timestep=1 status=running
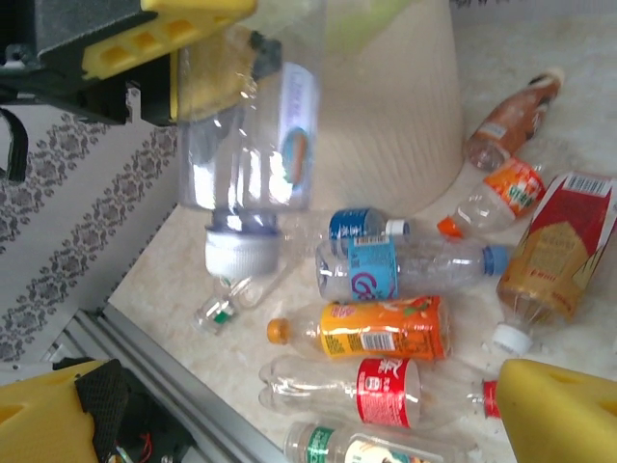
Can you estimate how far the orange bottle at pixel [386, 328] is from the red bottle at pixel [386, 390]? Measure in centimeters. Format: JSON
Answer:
{"value_cm": 5.9}
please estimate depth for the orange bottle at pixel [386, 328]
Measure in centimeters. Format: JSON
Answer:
{"value_cm": 37.0}
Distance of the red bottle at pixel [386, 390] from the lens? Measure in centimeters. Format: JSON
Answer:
{"value_cm": 33.7}
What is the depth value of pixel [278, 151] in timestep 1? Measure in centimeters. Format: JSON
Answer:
{"value_cm": 15.7}
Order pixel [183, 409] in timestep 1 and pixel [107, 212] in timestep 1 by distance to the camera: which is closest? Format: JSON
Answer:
{"value": "pixel [183, 409] in timestep 1"}
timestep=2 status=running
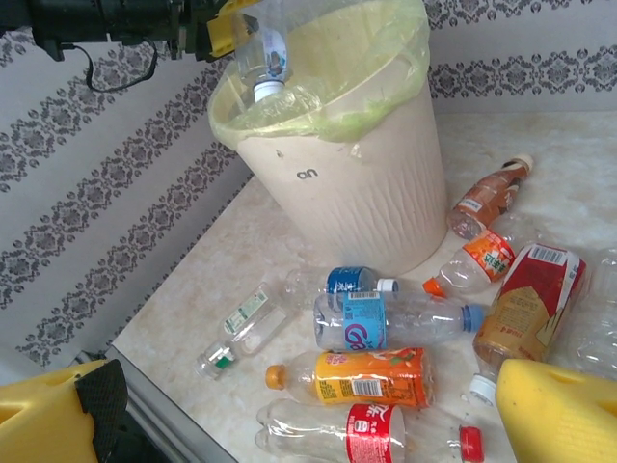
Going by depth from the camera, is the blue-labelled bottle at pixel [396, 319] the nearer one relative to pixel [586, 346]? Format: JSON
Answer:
{"value": false}
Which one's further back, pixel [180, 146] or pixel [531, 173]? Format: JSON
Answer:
{"value": "pixel [180, 146]"}
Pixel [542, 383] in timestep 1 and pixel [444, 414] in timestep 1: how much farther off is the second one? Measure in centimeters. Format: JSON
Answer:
{"value_cm": 28.5}
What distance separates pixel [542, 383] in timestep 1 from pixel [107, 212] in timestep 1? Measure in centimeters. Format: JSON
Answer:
{"value_cm": 79.2}
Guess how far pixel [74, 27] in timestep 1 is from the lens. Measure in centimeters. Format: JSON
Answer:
{"value_cm": 10.8}
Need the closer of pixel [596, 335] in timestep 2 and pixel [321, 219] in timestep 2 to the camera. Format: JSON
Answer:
{"value": "pixel [596, 335] in timestep 2"}
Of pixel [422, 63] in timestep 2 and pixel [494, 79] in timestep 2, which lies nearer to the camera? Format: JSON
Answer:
{"value": "pixel [422, 63] in timestep 2"}
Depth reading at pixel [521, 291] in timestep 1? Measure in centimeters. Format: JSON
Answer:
{"value_cm": 33.0}
